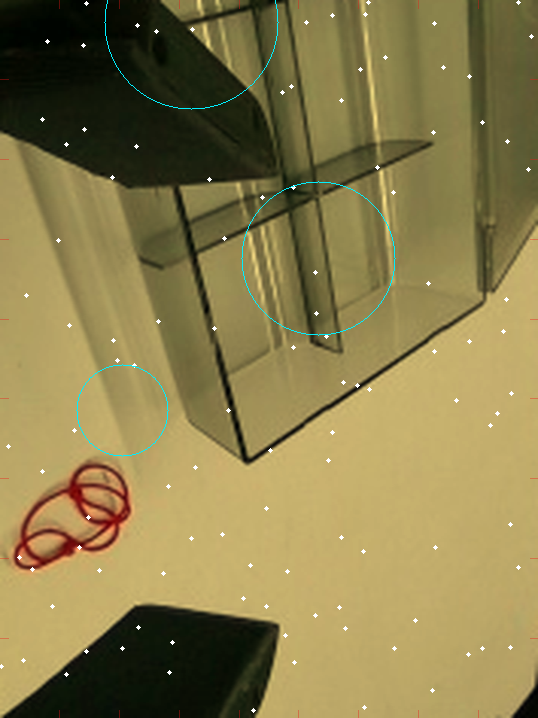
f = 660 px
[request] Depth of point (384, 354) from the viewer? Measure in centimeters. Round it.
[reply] Estimated at 24 centimeters.
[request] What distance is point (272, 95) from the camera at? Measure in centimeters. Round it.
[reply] It's about 21 centimeters away.
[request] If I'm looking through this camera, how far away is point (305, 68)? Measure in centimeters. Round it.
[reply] The depth is 23 centimeters.
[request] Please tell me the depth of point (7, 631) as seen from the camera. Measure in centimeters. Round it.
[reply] It's 21 centimeters away.
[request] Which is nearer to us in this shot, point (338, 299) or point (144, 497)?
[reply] I'd say point (144, 497).
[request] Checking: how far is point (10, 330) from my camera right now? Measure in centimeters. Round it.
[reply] I'd say 19 centimeters.
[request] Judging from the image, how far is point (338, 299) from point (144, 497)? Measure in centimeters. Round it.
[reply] They're about 11 centimeters apart.
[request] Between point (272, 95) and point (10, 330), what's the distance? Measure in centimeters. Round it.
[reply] It's about 11 centimeters.
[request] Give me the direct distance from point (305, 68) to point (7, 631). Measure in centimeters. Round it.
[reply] About 21 centimeters, straight-line.
